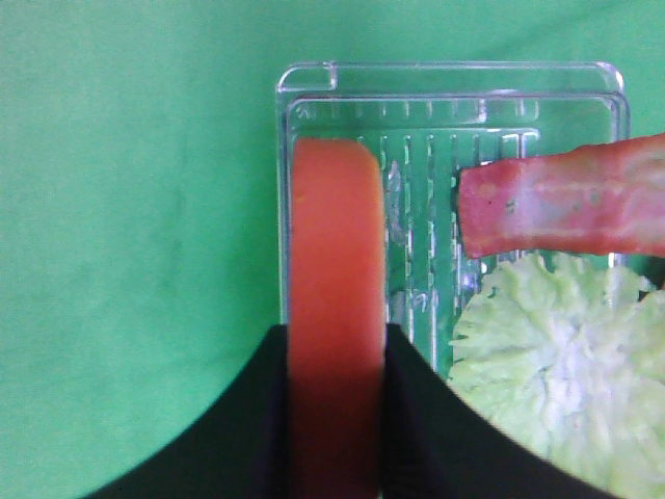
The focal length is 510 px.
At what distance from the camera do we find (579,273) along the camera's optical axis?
0.216 m

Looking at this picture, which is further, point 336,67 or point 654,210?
point 336,67

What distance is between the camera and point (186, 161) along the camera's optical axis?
0.221m

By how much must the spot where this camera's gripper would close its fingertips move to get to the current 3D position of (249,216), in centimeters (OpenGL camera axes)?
(-3.6, 3.6, -10.5)

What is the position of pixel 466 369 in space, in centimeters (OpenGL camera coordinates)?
(6.3, -6.7, -24.0)

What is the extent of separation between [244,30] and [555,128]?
0.475 feet

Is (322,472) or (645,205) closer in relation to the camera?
(322,472)

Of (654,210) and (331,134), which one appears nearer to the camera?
(654,210)

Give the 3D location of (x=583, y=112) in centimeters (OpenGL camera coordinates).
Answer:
(10.4, 4.7, -21.3)

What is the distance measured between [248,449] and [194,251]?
161 millimetres

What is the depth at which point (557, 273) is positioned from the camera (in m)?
0.224

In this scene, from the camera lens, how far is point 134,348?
8.71 inches

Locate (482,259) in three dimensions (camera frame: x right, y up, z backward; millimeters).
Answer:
(72, -16, -245)

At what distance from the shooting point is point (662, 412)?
18.6 cm

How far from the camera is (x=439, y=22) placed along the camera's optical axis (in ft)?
0.771

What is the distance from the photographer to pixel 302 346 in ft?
0.301

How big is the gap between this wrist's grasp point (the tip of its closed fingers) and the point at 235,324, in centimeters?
11.5

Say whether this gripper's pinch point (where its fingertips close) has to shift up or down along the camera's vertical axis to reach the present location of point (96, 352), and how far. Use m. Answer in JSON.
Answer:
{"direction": "down", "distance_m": 0.022}

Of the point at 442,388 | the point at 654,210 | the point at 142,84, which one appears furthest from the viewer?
the point at 142,84

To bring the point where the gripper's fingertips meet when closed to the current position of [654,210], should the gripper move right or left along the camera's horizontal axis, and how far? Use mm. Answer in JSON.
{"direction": "right", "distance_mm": 116}

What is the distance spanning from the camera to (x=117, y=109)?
0.707 feet

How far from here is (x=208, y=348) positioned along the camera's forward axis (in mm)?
226

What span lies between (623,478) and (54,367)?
9.17 inches

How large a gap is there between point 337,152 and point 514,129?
0.554ft

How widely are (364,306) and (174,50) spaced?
170 millimetres

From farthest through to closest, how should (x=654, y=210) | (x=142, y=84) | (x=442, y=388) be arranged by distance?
(x=142, y=84)
(x=654, y=210)
(x=442, y=388)

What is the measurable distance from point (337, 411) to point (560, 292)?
16.4 centimetres
